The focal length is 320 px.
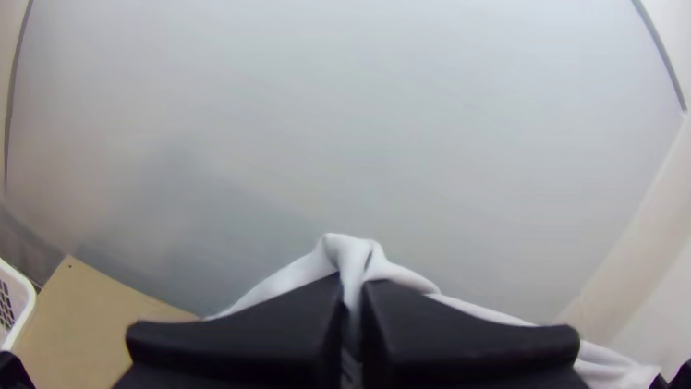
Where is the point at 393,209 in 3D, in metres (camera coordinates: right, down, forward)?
(0.099, 0.030, 0.647)

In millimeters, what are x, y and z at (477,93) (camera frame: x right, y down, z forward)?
(253, -195, 556)

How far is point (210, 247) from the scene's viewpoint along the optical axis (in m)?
0.647

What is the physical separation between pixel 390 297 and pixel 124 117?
2.166 feet

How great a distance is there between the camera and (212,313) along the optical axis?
72.0cm

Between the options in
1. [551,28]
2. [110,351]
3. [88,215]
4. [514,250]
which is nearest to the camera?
[110,351]

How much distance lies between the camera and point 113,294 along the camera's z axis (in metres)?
0.495

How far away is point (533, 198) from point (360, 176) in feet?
1.399

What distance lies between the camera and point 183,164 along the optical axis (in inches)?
22.46

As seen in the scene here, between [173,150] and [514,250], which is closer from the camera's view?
[173,150]

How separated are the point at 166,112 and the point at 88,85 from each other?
0.216 m

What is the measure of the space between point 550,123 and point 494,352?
0.723 metres

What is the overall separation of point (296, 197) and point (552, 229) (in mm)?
662

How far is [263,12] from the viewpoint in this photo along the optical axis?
471 mm

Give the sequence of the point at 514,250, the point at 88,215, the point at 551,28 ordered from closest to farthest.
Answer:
the point at 551,28, the point at 88,215, the point at 514,250

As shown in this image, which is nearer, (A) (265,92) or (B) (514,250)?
(A) (265,92)

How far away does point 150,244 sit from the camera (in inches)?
24.82

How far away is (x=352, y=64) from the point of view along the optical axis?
0.523 m

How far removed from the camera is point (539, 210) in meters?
0.686

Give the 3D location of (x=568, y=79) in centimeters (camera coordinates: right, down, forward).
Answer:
(49.4, -25.8, 54.7)

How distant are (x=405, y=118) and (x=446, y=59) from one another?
13.8 cm

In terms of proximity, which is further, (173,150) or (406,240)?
(406,240)

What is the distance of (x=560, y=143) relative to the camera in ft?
2.011
